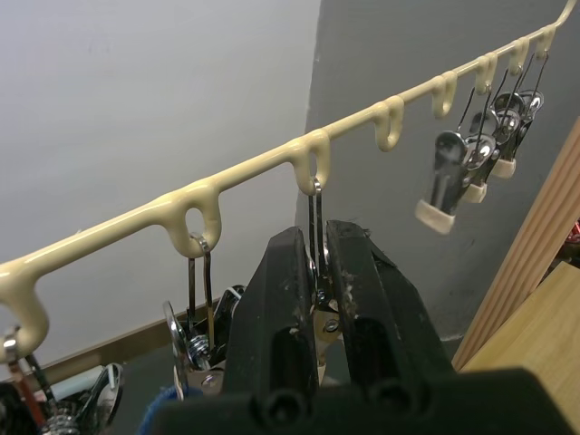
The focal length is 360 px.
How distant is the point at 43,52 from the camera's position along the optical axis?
1.765 feet

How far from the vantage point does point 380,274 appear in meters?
0.08

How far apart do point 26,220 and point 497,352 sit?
0.76 meters

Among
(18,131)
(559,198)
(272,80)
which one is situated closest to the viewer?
(559,198)

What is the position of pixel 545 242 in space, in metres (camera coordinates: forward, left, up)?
(0.390, -0.279, -0.025)

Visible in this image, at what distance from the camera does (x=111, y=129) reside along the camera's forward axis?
0.65m

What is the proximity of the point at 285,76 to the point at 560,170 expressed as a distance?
1.982 ft

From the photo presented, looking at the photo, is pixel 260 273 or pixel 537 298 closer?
pixel 260 273

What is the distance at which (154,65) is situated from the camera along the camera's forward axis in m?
0.64

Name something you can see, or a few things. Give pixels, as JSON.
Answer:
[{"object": "metal clip", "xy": [315, 218]}]

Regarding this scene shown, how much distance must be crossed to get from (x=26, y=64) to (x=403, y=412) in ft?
2.27

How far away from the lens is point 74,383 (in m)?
0.85

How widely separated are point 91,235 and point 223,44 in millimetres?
712

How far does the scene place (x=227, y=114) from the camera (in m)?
0.78

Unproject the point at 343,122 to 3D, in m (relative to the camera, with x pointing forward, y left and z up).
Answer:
(0.123, -0.018, 0.033)

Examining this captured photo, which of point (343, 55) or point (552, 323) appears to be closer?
point (552, 323)

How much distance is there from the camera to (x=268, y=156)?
0.339 ft

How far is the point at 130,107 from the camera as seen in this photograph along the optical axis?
65.2 cm
